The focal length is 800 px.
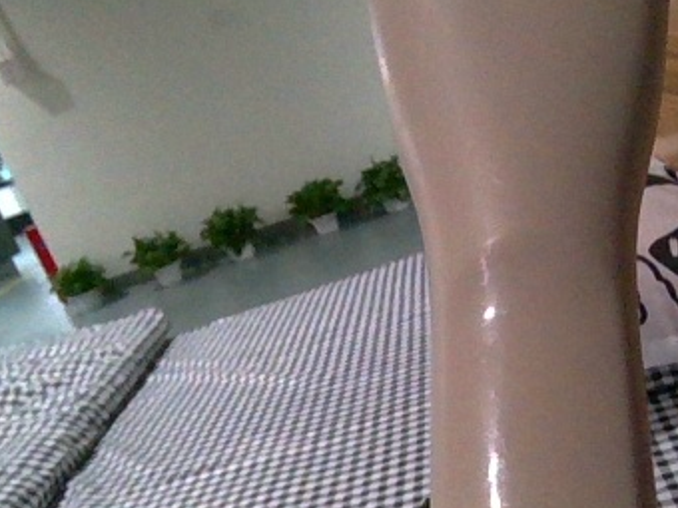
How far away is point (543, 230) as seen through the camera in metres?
0.085

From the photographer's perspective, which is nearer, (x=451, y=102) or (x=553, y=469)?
(x=553, y=469)

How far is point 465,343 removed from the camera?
8.3 cm

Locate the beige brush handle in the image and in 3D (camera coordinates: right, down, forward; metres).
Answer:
(529, 261), at (0.020, 0.001, 0.084)

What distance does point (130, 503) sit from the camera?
1.073 meters

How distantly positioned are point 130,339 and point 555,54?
1.689m

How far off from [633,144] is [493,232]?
2.0cm

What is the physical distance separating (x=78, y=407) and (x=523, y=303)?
4.591 ft

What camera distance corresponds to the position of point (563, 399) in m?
0.076

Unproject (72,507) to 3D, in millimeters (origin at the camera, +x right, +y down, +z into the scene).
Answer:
(-366, 352, 1123)

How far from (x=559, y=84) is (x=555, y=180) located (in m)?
0.012

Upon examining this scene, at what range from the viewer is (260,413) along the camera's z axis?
1.214 m

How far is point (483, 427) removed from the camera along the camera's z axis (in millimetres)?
77

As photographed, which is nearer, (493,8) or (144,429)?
(493,8)

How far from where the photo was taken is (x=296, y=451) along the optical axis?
3.399 feet

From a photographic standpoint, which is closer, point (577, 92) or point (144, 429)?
point (577, 92)

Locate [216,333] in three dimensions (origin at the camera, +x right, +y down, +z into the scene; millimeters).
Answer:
(-256, 172, 1733)

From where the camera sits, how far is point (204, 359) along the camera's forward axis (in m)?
1.585
